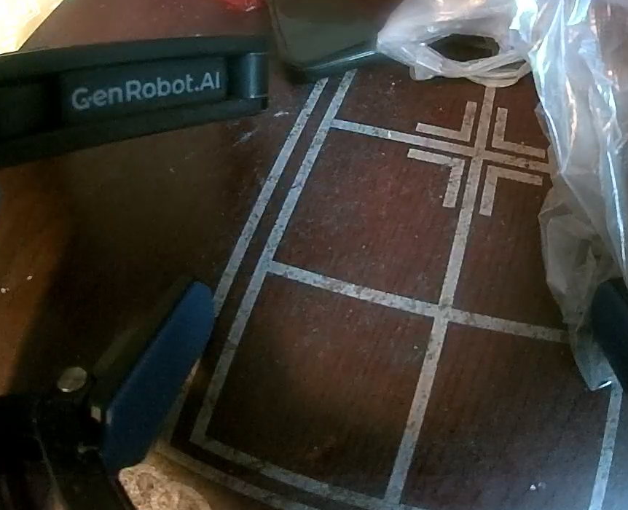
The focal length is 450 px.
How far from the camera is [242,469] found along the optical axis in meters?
0.086

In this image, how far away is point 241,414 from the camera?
8.9cm

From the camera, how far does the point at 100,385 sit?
7.1cm

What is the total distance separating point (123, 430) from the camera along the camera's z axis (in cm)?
6.9

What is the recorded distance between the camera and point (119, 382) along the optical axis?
71mm

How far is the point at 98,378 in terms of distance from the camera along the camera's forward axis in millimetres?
72

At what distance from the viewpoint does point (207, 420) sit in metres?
0.089

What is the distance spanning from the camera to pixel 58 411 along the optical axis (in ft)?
0.212

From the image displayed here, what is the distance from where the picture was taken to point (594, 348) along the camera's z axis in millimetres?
84

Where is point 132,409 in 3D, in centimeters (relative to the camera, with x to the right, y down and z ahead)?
(-3.3, 2.8, 7.2)
